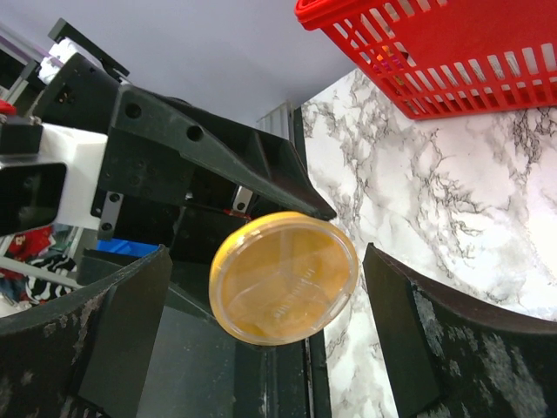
Q1. I'm curious how wide the shallow round container at x=283, y=279 is. Measure in cm.
A1. about 7.4 cm

Q2. How far away does the shallow round container at x=283, y=279 sit from the point where this was shot in cm?
A2. about 17.7 cm

